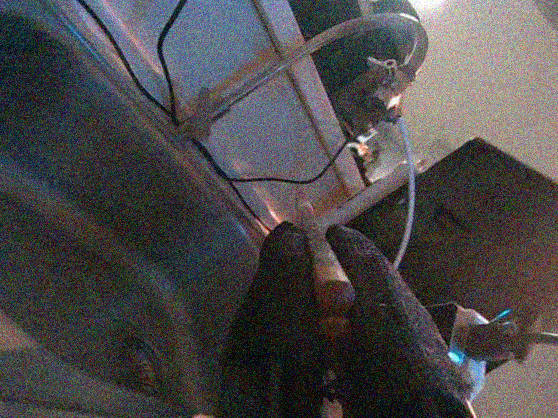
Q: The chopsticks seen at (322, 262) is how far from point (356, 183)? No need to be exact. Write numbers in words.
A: sixty-seven centimetres
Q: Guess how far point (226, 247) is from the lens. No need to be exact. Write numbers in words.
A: fifty-six centimetres
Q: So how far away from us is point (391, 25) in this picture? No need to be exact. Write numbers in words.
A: forty-one centimetres
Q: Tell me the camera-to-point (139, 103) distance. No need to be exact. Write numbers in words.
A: forty-three centimetres
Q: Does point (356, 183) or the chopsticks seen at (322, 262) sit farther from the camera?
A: point (356, 183)
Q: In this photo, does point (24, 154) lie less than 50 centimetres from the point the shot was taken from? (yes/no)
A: yes
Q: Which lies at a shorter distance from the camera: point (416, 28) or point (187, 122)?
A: point (416, 28)
